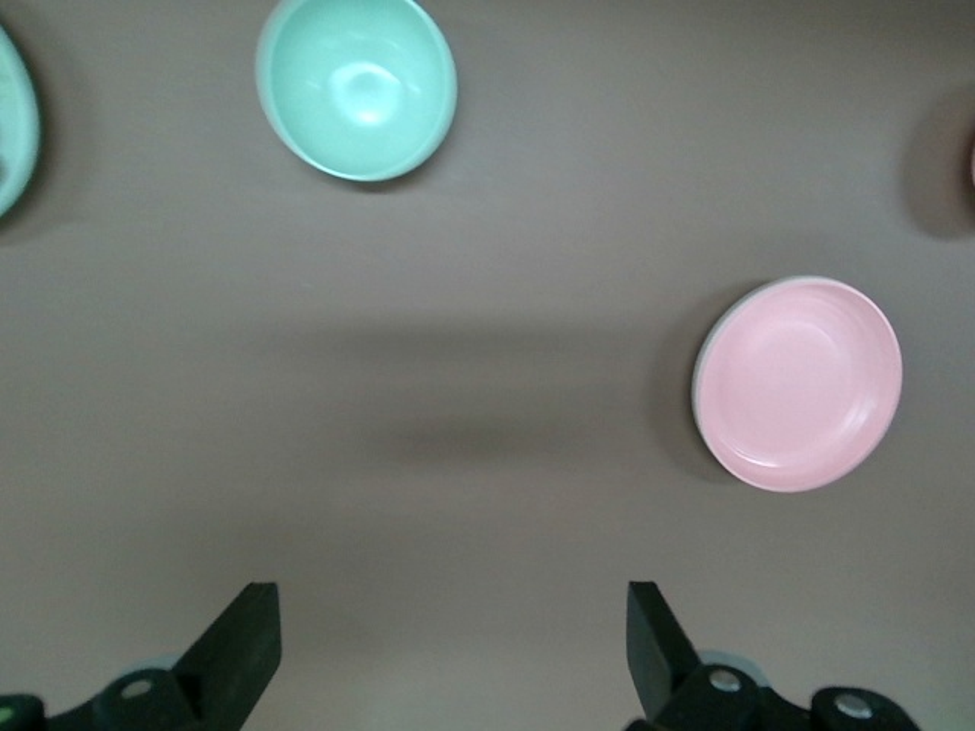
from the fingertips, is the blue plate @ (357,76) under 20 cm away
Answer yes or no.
No.
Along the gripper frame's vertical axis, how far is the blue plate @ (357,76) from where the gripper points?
26.6 cm up.
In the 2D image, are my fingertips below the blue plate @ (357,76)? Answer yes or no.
Yes.
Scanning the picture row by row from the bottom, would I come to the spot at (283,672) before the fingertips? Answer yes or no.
Yes.
